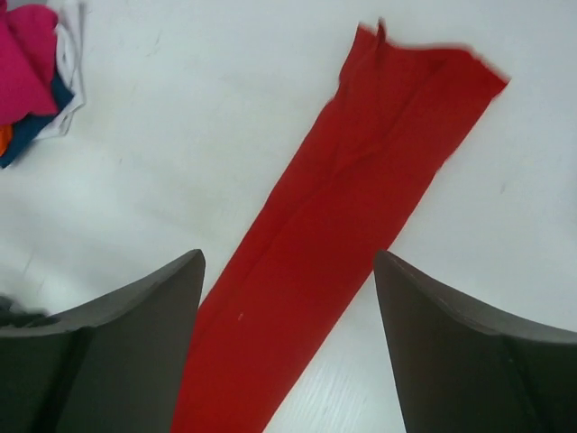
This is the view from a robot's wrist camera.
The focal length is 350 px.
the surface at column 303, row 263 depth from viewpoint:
44 centimetres
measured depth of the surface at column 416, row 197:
42 centimetres
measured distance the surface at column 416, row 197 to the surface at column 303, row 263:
16 centimetres
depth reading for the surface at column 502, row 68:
43 centimetres
